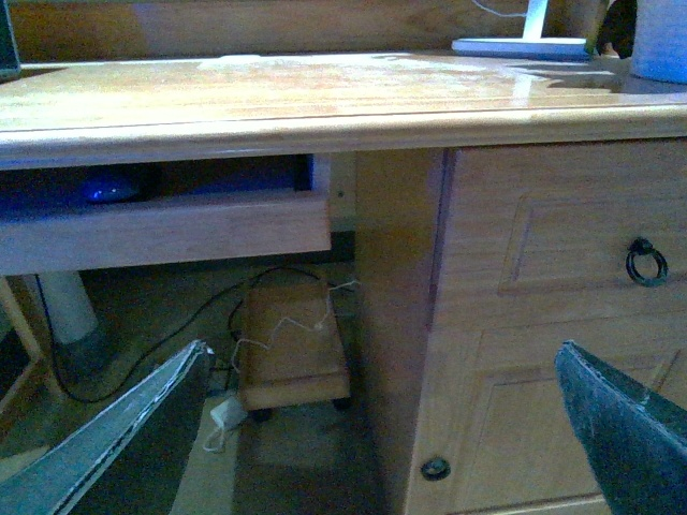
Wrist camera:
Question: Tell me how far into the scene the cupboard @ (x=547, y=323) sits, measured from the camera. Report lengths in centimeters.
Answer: Around 46.3cm.

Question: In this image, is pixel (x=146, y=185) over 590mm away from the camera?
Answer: no

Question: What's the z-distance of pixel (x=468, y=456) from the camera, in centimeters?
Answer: It's 58.0cm away.

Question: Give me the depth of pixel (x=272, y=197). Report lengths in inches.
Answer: Somewhere near 13.5in.

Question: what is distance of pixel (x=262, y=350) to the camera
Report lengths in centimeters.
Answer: It's about 97.5cm away.

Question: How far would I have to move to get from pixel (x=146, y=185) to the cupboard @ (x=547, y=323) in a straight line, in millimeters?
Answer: Roughly 419mm in a straight line.

